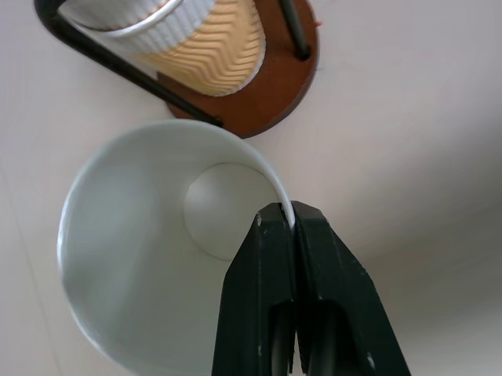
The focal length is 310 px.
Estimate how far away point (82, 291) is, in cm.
9.3
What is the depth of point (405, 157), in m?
0.166
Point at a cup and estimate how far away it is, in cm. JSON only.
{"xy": [159, 211], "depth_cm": 13.4}
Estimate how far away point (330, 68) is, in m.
0.180
